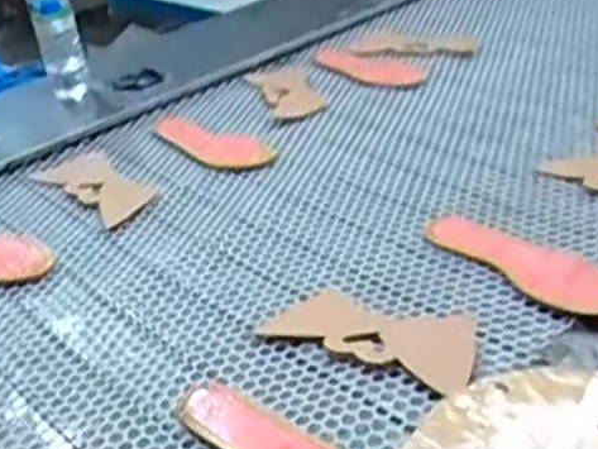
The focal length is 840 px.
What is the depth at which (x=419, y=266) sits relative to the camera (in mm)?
875

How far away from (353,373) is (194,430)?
5.65 inches

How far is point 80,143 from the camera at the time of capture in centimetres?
121.7

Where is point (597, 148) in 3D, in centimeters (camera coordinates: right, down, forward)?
(39.2, -10.0, 110.4)

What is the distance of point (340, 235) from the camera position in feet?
3.08

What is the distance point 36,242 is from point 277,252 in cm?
28.5

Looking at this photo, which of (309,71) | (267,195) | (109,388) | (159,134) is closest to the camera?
(109,388)

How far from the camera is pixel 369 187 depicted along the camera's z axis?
3.353ft

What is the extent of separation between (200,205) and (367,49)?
516 mm

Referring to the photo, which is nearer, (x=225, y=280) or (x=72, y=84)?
(x=225, y=280)

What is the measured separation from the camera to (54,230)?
3.382 ft

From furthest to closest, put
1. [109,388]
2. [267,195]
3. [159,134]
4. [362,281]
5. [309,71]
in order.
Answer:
[309,71]
[159,134]
[267,195]
[362,281]
[109,388]

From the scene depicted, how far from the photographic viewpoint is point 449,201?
969mm

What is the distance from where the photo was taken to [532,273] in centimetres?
84.4

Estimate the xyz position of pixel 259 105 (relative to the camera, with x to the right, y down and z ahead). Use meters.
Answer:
(-0.059, -0.178, 1.266)

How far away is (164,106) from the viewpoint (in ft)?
4.24

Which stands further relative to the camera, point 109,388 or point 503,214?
point 503,214

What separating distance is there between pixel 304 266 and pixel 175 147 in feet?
1.24

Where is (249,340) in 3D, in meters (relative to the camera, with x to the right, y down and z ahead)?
(-0.047, 0.110, 0.796)

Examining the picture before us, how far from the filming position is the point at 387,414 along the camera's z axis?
68.9cm

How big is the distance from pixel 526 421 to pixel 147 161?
0.76 metres

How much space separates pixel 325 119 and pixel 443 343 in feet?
1.77

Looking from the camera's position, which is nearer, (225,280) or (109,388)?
(109,388)
